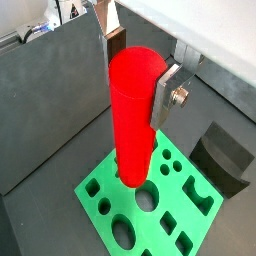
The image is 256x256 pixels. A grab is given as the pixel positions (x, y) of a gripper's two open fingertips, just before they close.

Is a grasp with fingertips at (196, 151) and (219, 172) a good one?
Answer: No

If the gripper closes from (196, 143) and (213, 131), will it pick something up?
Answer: No

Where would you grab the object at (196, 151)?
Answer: [[197, 167], [217, 156]]

